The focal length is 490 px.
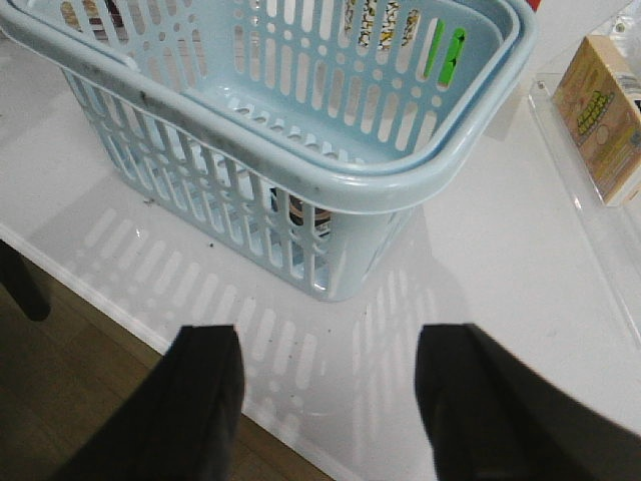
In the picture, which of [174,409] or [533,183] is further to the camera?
[533,183]

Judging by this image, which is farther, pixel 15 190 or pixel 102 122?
pixel 15 190

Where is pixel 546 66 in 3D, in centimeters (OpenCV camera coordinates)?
(27.2, -19.3, 59.2)

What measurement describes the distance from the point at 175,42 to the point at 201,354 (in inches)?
16.50

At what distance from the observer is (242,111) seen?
0.515 meters

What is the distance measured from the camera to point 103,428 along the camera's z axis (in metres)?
0.079

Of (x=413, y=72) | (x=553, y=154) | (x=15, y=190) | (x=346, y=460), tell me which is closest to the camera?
(x=346, y=460)

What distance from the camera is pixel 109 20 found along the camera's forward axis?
1.267ft

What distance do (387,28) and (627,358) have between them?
0.320m

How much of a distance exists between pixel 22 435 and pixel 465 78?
1130mm

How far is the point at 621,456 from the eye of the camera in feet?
0.216

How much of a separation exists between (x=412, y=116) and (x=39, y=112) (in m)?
0.369

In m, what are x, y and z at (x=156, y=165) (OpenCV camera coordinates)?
(-0.120, -0.047, 0.371)

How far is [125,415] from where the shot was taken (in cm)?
8.2

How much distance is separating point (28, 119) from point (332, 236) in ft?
1.210

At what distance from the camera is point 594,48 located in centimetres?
48.3

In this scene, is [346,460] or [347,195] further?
[346,460]

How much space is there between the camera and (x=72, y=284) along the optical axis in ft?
1.290

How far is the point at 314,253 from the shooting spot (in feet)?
1.081

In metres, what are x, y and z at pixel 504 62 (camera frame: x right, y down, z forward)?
(0.110, -0.098, 0.293)

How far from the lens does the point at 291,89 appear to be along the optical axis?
1.608ft

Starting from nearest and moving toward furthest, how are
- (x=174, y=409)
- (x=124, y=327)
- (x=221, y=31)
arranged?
(x=174, y=409)
(x=124, y=327)
(x=221, y=31)

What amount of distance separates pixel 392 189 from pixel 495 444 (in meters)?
0.163
